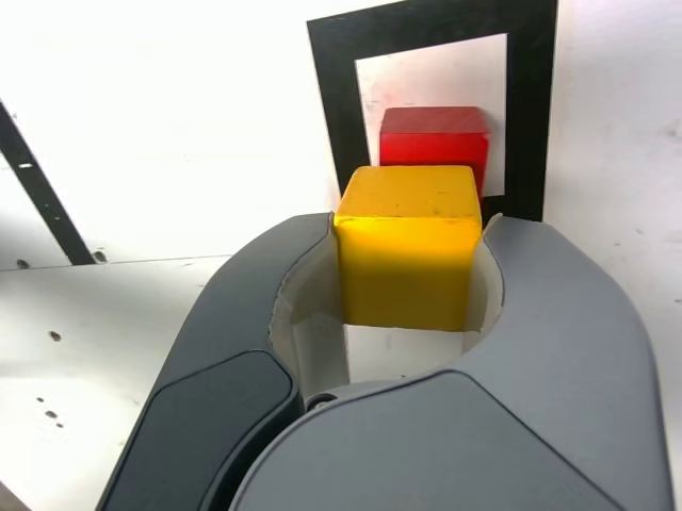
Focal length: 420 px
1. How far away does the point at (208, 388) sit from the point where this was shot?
approx. 70mm
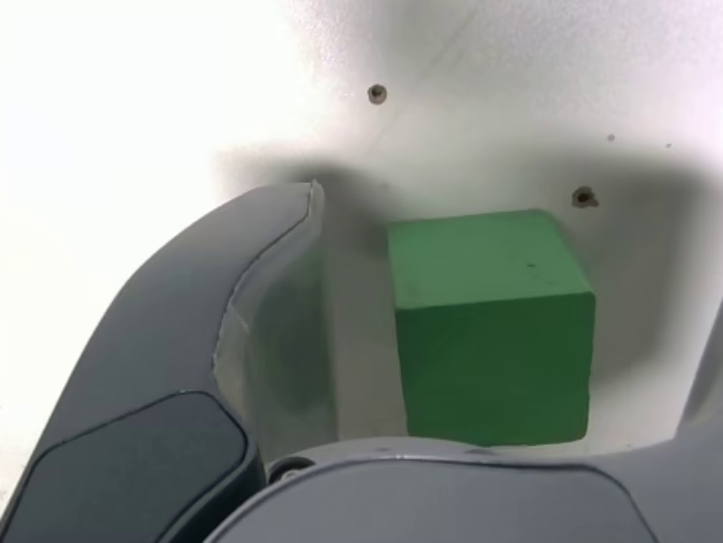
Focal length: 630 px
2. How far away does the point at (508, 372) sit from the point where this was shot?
approx. 136mm
